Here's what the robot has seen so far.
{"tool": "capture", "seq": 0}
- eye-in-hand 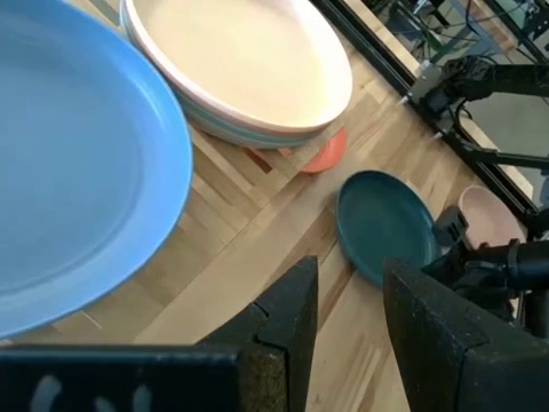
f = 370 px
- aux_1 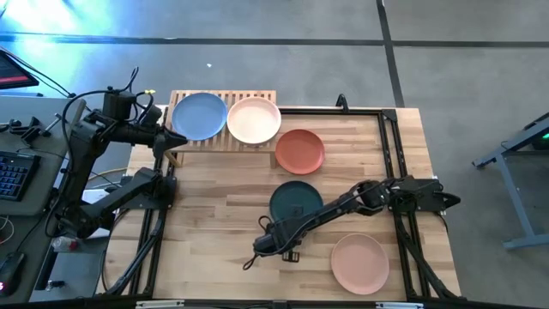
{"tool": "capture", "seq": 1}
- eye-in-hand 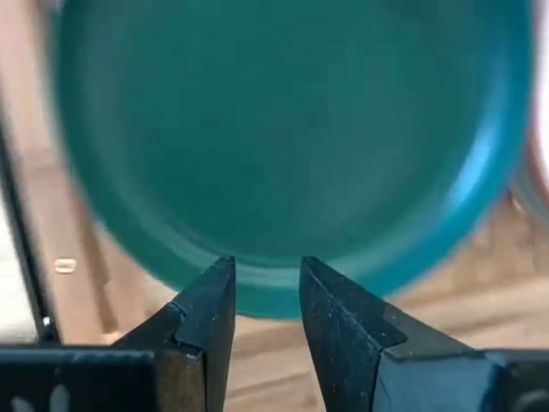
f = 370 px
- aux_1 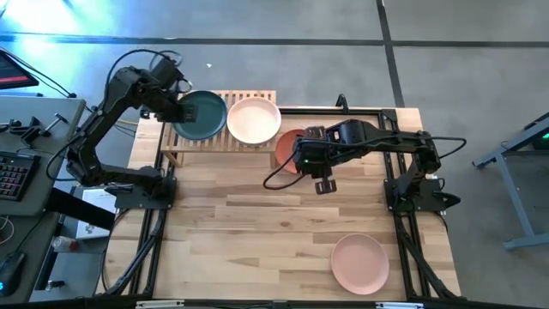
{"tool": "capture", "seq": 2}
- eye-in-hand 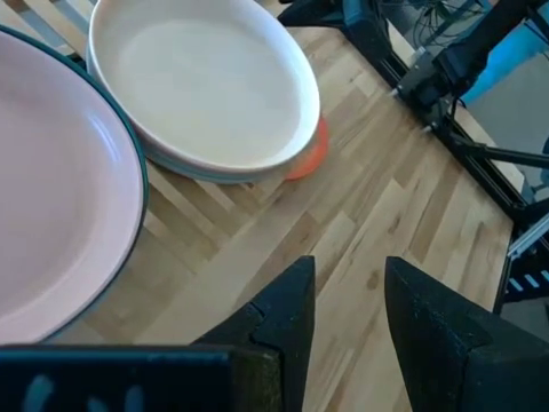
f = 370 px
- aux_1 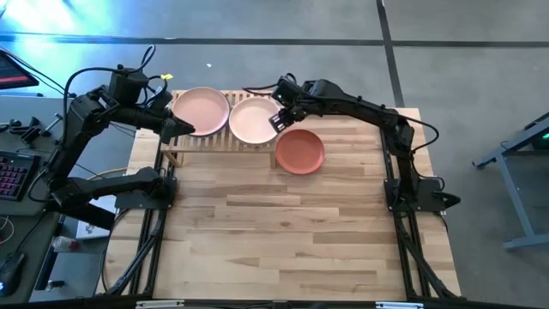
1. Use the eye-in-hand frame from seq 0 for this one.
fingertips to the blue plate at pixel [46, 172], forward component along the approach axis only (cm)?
9.0
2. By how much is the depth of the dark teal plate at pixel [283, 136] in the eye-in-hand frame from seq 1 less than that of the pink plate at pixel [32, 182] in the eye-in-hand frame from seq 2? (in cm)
4.5
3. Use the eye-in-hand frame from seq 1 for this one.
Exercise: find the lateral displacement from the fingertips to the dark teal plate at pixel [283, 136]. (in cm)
1.1 to the right
